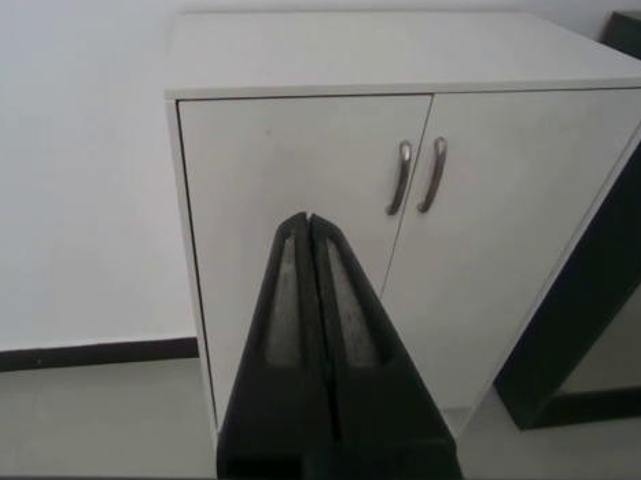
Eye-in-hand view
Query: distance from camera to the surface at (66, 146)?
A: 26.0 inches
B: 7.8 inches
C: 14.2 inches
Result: A: 26.0 inches
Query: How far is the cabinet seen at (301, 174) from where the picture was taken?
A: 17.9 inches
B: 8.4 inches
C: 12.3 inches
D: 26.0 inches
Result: A: 17.9 inches
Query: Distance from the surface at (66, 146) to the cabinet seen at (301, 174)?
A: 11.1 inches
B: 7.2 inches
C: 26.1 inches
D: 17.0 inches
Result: D: 17.0 inches
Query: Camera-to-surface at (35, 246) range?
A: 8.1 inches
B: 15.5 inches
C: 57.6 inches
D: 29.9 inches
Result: D: 29.9 inches
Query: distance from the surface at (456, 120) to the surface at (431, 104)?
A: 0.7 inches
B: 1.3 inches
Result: B: 1.3 inches
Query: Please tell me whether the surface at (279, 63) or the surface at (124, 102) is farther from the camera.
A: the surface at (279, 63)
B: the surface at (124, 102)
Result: B: the surface at (124, 102)
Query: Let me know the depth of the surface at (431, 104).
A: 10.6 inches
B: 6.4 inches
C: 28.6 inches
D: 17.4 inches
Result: D: 17.4 inches
